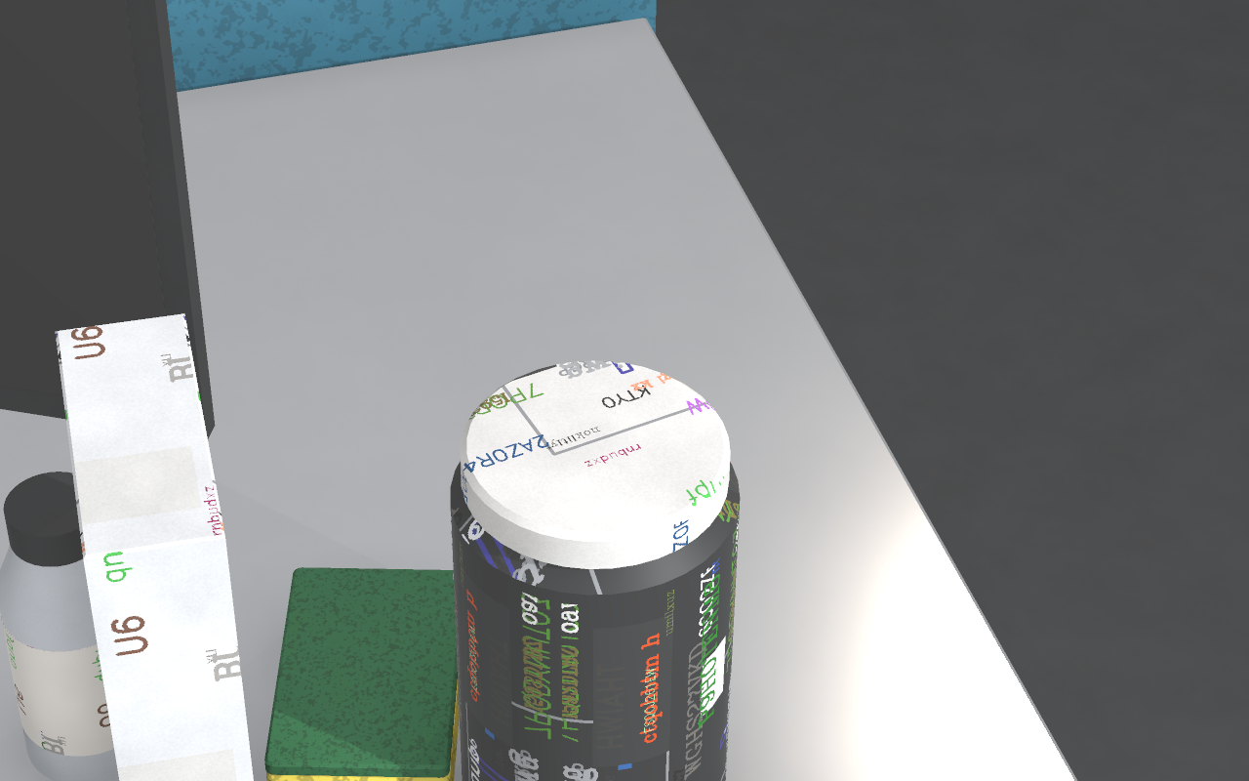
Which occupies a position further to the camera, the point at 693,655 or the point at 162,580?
the point at 693,655

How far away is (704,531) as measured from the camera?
2.675 ft

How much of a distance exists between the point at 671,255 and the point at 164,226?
0.336 metres

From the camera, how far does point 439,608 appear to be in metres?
0.947

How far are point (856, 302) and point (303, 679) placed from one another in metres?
1.702

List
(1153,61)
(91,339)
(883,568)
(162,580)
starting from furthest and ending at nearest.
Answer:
(1153,61)
(883,568)
(91,339)
(162,580)

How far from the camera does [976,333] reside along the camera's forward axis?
2.549m

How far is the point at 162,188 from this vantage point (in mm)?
838

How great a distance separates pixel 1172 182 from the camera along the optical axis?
2.732 metres

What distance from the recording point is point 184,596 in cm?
73.2

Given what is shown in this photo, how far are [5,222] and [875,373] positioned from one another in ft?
5.570

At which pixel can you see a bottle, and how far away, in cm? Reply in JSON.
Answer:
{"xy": [54, 634], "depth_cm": 87.2}

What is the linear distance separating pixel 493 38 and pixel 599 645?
1.731 ft

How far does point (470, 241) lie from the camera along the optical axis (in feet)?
3.765

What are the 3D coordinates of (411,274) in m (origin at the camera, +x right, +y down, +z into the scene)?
(-0.087, -0.047, 1.130)

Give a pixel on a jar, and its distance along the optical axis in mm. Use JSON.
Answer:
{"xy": [594, 579], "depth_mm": 802}

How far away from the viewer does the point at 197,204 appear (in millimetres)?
1165

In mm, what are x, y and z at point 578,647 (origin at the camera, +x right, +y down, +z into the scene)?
(-14, 76, 816)

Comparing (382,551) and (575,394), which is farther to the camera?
(382,551)
